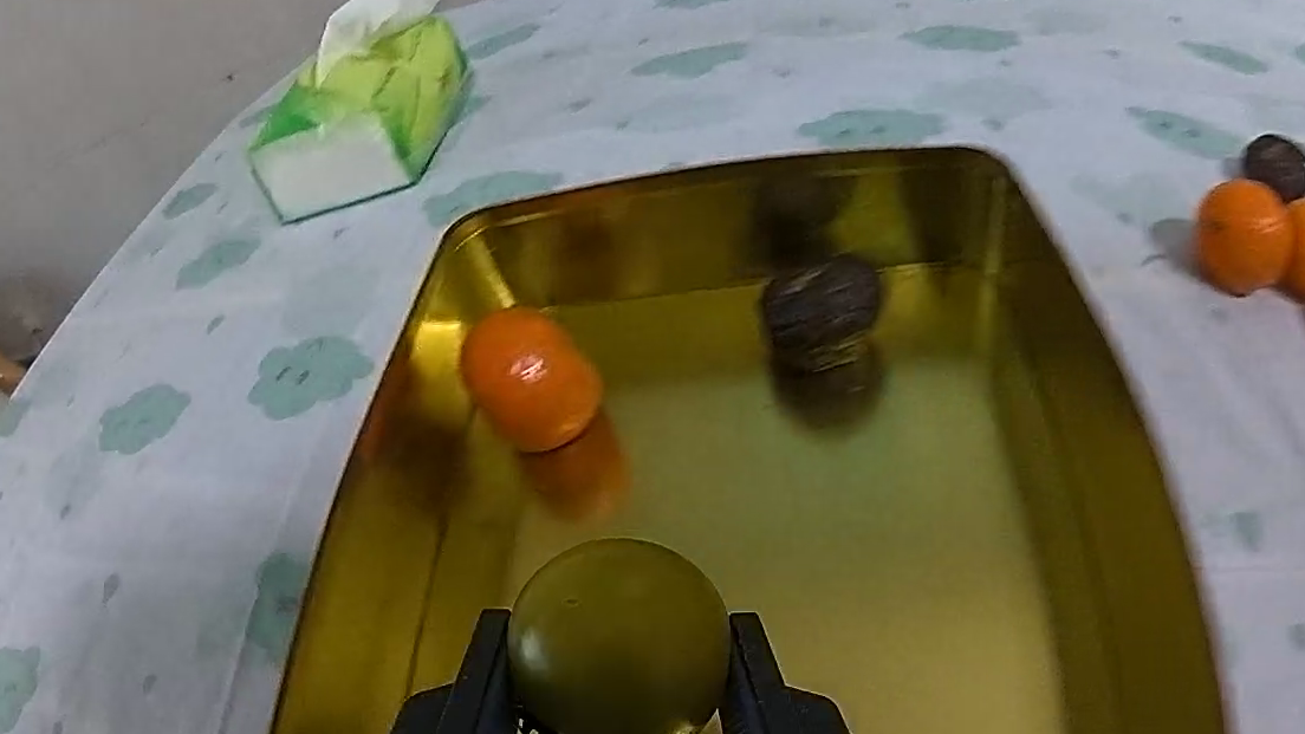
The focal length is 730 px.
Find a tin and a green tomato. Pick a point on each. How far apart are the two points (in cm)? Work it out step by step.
Tin: at (1134, 471), depth ≈ 12.1 cm
Green tomato: at (619, 668), depth ≈ 9.8 cm
Difference in the image plane ≈ 10.9 cm
Depth difference = 12.1 - 9.8 = 2.3 cm
Straight-line distance = √(difference in the image plane² + depth difference²) = √(10.9² + 2.3²) = 11.1 cm
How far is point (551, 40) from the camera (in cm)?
45.1
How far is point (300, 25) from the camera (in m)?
0.811
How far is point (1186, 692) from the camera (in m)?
0.094
